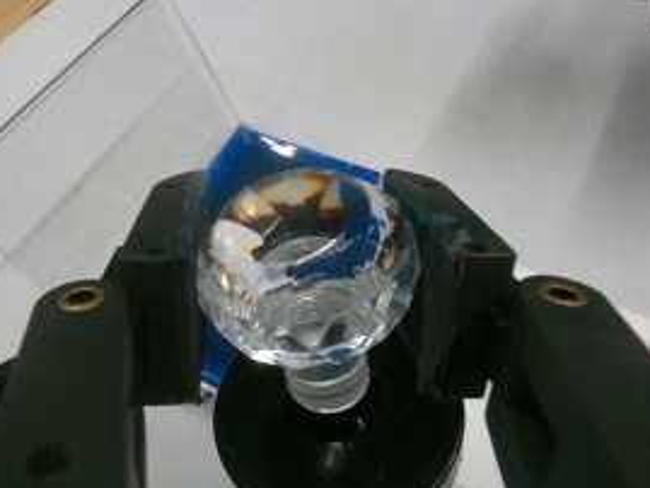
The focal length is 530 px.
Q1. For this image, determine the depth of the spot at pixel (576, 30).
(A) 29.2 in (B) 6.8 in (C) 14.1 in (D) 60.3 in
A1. C

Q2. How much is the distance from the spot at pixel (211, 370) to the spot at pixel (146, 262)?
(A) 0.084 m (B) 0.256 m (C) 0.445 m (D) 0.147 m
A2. D

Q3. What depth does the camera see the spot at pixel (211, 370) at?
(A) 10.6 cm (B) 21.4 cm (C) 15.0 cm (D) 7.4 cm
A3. B

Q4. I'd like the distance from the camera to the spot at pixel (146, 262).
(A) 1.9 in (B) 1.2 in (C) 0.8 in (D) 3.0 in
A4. D

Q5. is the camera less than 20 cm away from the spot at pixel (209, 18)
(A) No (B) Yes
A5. A

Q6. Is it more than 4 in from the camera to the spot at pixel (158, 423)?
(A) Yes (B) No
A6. A

